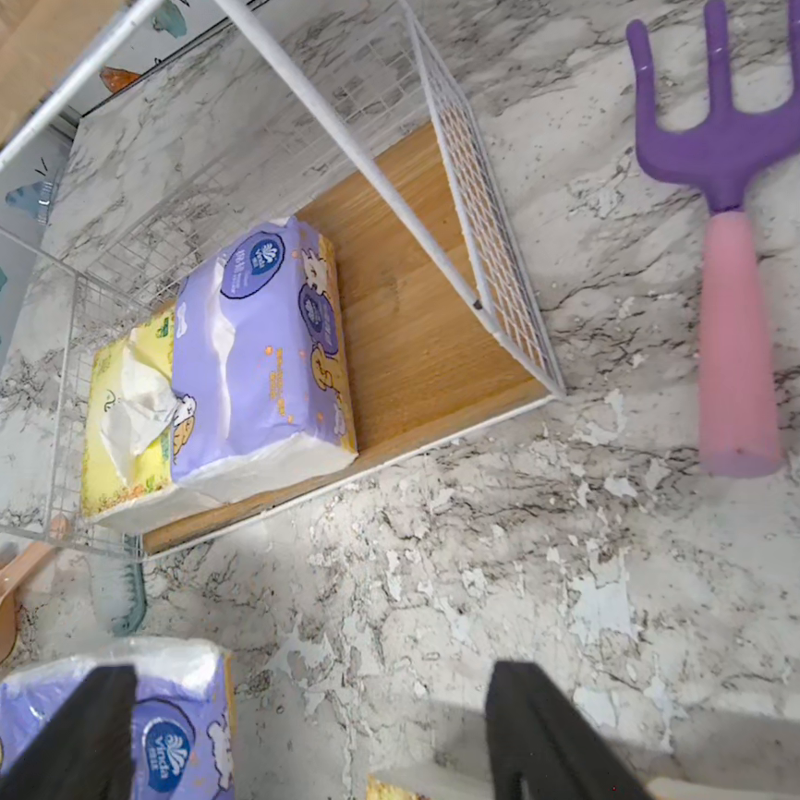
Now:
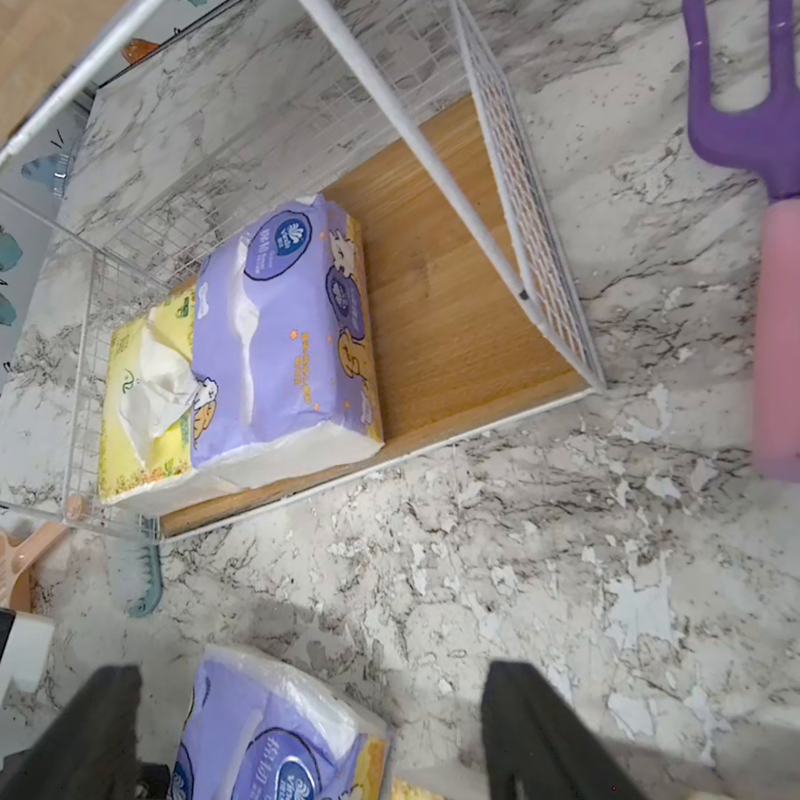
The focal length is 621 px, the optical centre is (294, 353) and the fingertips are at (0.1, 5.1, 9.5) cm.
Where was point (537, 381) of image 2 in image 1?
[500, 390]
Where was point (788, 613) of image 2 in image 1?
[737, 603]
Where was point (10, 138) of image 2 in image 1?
out of view
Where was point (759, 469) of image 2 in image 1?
[708, 467]
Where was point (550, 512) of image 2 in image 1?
[516, 515]
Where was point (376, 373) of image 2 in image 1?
[349, 386]
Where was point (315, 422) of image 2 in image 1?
[289, 434]
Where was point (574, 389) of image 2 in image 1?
[535, 396]
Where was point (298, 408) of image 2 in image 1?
[273, 421]
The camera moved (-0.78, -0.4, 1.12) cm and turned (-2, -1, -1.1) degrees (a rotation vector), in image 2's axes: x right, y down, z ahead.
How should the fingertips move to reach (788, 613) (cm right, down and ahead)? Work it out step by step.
Match in image 1: (737, 603)
Lens distortion: small
With the camera's turn undone = (737, 603) rotated by (2, 1, 1.1) degrees = (743, 590)
Shift in x = 743 - 788 = -45 px
Pixels from centre = 743 - 294 = 449 px
Depth = (focal length × move right - pixels from centre × move ahead) / shift = (621 × (-0.78) - 449 × 1.12) / (-45) = (-484.38 - 502.88) / (-45) = -987.26 / (-45) = 21.9 cm
Right of the camera ≈ 17.5 cm
Down from the camera ≈ 8.6 cm
From the fingertips = (right, down, depth) - fingertips = (17.5, 8.6, 21.9) - (0.1, 5.1, 9.5) = (17.4, 3.5, 12.4) cm
Would the fingertips close on that exact spot? no
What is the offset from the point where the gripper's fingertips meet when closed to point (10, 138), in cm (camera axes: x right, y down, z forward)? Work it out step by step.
Match in image 1: out of view, so can't triangulate
Depth ≈ 15.0 cm
Right of the camera ≈ -6.9 cm
Down from the camera ≈ -4.9 cm
From the fingertips = (right, down, depth) - fingertips = (-6.9, -4.9, 15.0) - (0.1, 5.1, 9.5) = (-7.0, -10.0, 5.5) cm
Would the fingertips close on that exact spot? no
